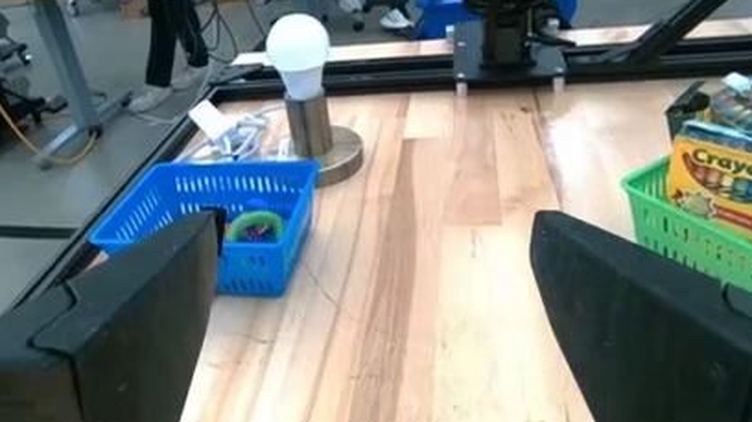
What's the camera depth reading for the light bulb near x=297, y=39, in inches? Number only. 21.0
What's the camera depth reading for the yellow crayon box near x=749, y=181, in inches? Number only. 13.4
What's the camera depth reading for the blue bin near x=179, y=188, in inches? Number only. 20.7
